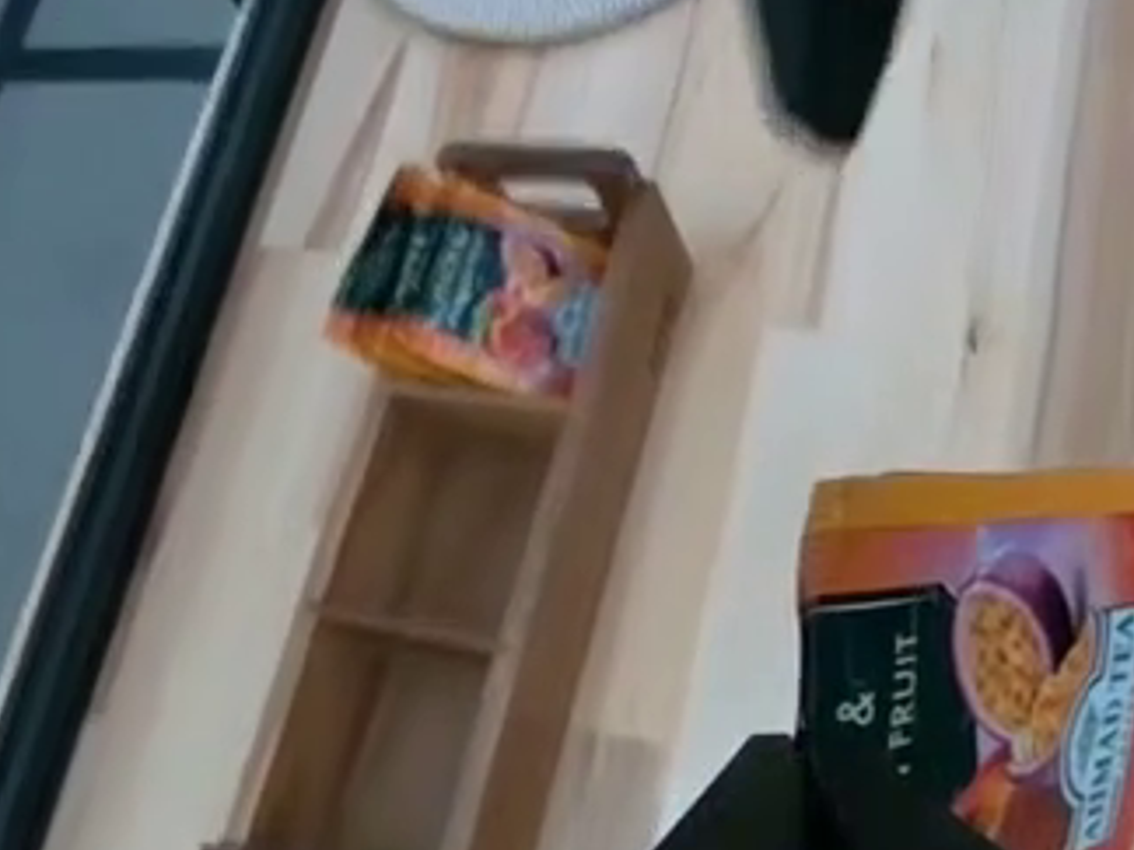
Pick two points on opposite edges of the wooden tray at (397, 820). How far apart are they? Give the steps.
Real size ~ 8.4 cm
Opposite edges: (355, 494), (607, 564)
Size in pixels = sqrt((607 - 355)**2 + (564 - 494)**2) = 262 px
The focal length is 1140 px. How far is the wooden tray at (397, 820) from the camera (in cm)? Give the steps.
Distance = focal length * real size / size in pixels = 1140 * 8.4 / 262 = 36.5 cm
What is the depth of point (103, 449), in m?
0.436
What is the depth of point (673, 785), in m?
0.357
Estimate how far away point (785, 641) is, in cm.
36.3
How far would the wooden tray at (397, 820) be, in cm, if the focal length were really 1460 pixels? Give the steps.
Distance = focal length * real size / size in pixels = 1460 * 8.4 / 262 = 46.8 cm
